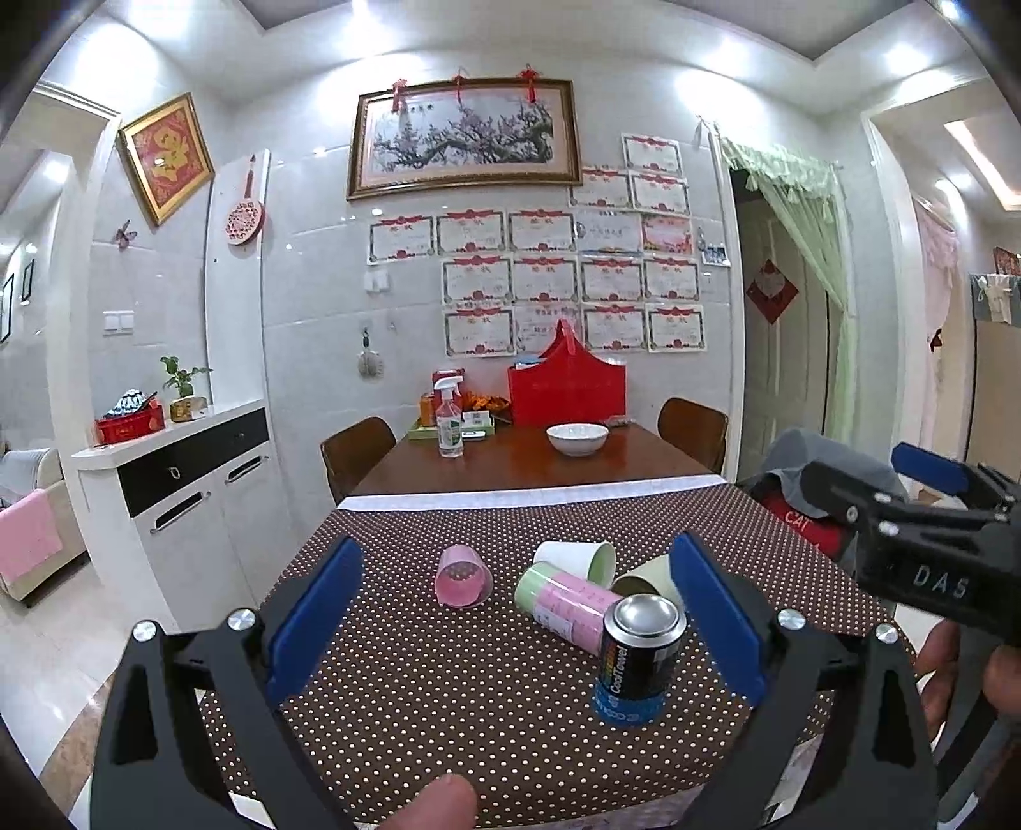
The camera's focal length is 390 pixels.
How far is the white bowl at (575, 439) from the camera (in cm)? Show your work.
True span: about 15.3 cm
Opposite edges: (549, 439), (605, 439)
Apparent span = 605 - 549 = 56 px
Depth = focal length * true span / apparent span = 390 * 15.3 / 56 = 106.6 cm
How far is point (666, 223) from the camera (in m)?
1.45
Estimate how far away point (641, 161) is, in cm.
138.5
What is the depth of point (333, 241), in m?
1.41
